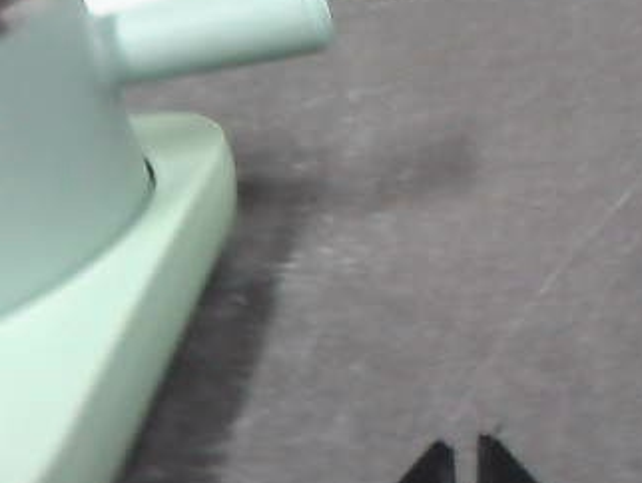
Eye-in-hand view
1. From this vantage point, how far off is the point at (x=38, y=294)?
31.3 cm or so.
2. Which has more distance from the camera: the point at (x=214, y=316) or the point at (x=80, y=128)?
I think the point at (x=214, y=316).
3. Relative to the camera, is the point at (x=377, y=6) nearer than the point at (x=320, y=416)? True or false?
false
